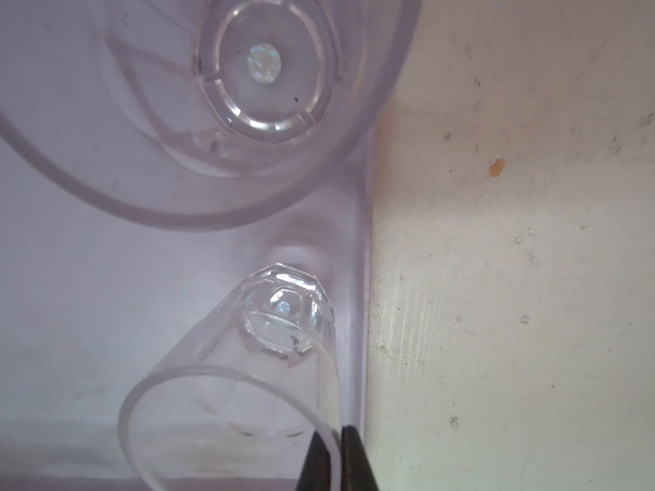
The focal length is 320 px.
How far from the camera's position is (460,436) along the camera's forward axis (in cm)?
18.9

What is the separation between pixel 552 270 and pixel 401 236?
0.08 meters

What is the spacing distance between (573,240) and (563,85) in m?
0.07

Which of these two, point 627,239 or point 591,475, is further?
point 591,475

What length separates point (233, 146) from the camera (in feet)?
0.48

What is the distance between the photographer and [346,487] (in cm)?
6.8

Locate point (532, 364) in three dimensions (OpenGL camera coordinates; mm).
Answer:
(112, -62, -173)

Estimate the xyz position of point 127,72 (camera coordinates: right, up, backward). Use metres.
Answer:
(-0.083, 0.067, -0.139)

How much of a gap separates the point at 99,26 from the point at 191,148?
0.177 ft

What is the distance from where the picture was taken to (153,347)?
17.5cm

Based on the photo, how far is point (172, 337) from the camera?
173mm

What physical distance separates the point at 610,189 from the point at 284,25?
0.517 ft

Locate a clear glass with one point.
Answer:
[237,73]

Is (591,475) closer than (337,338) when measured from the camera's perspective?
No

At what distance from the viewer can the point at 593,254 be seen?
0.15 meters

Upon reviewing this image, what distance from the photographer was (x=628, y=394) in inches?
6.94

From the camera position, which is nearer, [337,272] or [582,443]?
[337,272]

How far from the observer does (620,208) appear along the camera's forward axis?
0.15m
